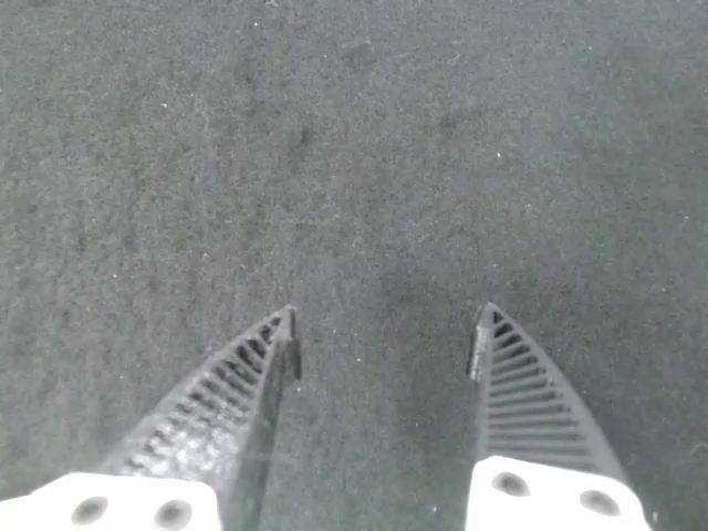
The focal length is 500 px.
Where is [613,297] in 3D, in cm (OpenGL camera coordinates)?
(8.2, -1.2, -15.5)

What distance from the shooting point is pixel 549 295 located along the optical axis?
157mm

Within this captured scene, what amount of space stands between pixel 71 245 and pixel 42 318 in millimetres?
27

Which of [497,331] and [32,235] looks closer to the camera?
[497,331]

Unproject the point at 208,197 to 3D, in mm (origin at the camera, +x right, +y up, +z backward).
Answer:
(-50, 21, -180)

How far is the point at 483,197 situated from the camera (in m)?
0.168

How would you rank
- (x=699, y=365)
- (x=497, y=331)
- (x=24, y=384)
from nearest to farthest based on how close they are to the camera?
(x=497, y=331), (x=699, y=365), (x=24, y=384)

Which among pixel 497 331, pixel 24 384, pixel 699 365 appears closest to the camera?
pixel 497 331

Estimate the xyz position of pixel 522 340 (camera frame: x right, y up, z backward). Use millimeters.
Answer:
(42, -20, -120)

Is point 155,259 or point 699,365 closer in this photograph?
point 699,365

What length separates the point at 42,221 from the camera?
18.5 cm

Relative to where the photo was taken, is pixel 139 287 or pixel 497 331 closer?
pixel 497 331

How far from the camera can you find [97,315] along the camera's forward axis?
6.77 inches

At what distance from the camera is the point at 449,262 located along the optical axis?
16.3 centimetres

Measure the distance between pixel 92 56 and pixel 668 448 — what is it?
244mm

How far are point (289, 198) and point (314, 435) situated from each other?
79 mm

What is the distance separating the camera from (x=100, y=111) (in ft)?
0.642

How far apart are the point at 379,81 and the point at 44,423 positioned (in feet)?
0.537

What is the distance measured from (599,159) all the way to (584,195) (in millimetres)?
14

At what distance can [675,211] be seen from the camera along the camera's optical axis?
0.529 ft

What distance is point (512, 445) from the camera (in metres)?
0.094

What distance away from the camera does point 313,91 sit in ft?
0.613

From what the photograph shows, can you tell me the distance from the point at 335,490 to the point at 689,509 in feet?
0.322
